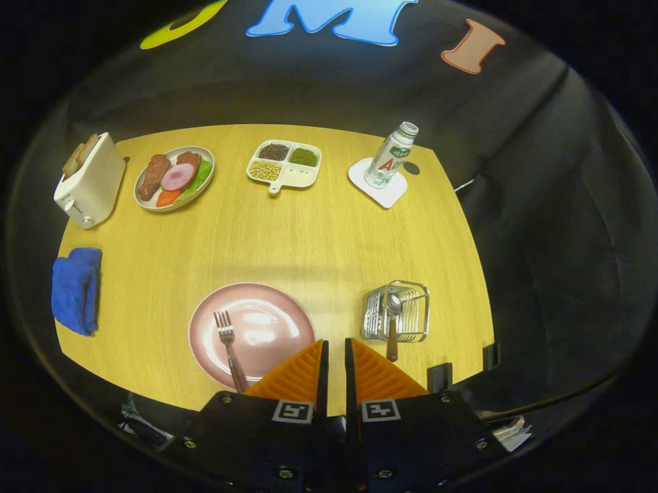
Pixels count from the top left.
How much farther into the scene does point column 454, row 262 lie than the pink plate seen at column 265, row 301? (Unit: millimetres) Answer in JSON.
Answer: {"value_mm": 142}
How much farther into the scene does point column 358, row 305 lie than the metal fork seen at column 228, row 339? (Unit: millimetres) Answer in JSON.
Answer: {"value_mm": 86}
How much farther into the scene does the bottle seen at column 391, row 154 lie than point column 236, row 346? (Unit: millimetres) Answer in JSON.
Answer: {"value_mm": 128}
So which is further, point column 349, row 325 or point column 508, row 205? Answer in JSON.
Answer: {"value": "point column 508, row 205"}
